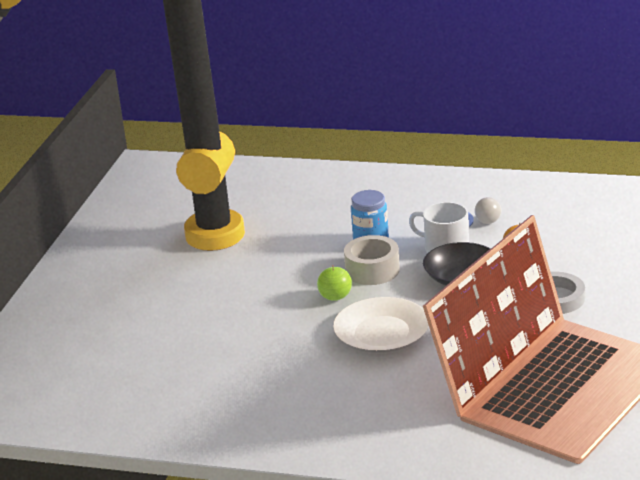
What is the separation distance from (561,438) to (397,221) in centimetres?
78.4

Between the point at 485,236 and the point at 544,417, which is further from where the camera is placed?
the point at 485,236

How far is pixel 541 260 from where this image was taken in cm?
282.4

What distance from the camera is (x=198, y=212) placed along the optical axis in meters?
3.193

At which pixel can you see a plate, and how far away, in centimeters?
(381, 323), 292.3 centimeters

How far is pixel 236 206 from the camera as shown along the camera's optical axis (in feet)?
10.988

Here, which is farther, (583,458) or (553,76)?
(553,76)

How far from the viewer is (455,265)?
10.081 ft

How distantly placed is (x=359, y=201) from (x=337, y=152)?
2.348m

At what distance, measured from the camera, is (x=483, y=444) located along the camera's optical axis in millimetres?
2604

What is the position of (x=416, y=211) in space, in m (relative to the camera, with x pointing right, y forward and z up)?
(0.187, 3.135, 0.055)

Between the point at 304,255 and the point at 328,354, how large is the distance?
348 millimetres

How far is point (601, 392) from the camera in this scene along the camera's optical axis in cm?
267.9

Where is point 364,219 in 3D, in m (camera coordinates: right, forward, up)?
(0.085, 3.115, 0.039)

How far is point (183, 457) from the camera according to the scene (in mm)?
2636

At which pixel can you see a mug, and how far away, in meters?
(442, 224), 3.068 meters

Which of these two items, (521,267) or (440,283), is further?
(440,283)

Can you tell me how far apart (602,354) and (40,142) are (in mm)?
3319

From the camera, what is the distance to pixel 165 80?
5.675 m
